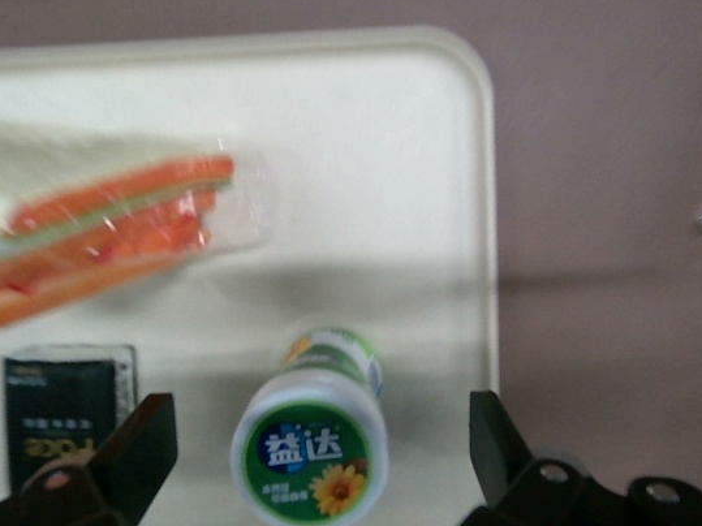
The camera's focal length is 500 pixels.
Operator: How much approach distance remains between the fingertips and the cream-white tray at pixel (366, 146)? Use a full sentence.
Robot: Depth-wise, along the approach, the cream-white tray at pixel (366, 146) lies in front of the fingers by 10.5 cm.
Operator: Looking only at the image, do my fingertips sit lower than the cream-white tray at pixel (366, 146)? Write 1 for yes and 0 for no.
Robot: 1.
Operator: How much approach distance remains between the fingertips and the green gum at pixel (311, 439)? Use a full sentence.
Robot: Depth-wise, along the approach, the green gum at pixel (311, 439) lies in front of the fingers by 1.0 cm.
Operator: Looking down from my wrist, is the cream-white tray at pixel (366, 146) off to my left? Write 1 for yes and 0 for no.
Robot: 0
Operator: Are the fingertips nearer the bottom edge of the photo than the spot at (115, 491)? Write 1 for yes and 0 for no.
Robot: 0.
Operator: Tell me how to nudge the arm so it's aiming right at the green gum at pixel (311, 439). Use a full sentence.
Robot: The horizontal and vertical correction to target the green gum at pixel (311, 439) is 0.6 cm left and 2.0 cm down.
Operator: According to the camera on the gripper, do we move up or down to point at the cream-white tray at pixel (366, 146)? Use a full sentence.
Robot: For pointing at the cream-white tray at pixel (366, 146), the required shift in the wrist image is up.
